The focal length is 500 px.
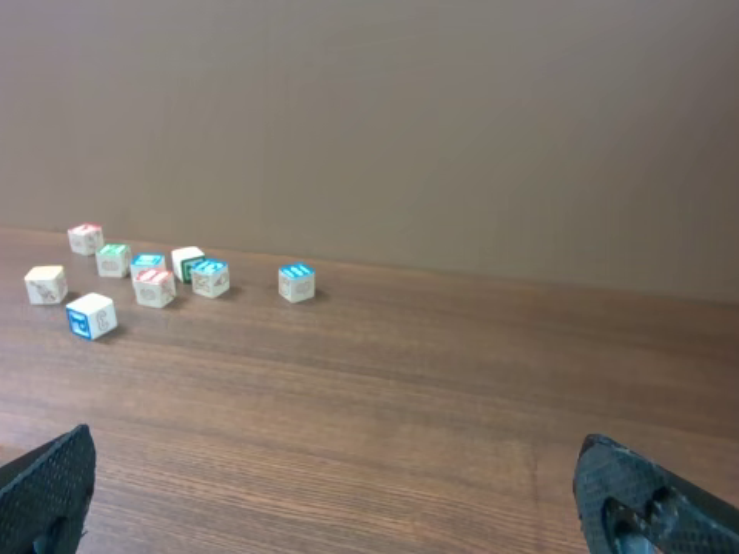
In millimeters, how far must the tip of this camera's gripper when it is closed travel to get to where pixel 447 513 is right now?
250

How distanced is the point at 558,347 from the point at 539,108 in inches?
10.07

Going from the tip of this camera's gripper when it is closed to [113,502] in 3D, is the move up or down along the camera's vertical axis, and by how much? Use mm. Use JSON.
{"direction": "down", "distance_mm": 104}

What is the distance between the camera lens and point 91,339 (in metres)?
0.448

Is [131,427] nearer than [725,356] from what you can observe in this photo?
Yes

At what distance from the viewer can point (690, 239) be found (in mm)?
590

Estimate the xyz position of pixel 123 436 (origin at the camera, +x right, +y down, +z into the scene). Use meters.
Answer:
(-0.176, 0.114, 0.345)

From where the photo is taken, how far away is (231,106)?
58.8cm

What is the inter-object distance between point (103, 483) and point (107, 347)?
0.165 m

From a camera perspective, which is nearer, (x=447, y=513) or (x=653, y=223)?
(x=447, y=513)

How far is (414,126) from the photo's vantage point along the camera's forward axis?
22.56 inches

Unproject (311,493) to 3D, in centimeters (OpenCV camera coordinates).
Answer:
(-3.7, 13.8, 31.5)

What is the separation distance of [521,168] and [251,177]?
0.324 metres

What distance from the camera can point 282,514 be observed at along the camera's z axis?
0.299 m

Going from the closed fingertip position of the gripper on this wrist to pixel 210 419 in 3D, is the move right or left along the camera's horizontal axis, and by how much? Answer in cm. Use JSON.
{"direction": "left", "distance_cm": 11.3}

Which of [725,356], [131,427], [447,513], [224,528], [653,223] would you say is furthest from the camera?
[653,223]

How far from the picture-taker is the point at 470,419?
1.284 feet

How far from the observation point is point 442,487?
32.8 cm

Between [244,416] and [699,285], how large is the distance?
0.547 metres

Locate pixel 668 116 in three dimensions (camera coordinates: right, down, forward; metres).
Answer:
(0.311, -0.168, 0.539)

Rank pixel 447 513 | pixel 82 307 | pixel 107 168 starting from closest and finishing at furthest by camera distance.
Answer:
pixel 447 513, pixel 82 307, pixel 107 168

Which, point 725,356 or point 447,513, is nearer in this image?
point 447,513

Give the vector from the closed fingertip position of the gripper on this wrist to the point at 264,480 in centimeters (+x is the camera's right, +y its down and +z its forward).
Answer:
(-6.2, 9.8, 22.6)

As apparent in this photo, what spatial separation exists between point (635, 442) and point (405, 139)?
37.8cm

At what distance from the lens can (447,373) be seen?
444 mm

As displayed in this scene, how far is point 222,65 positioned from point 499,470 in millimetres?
510

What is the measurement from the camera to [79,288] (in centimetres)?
53.7
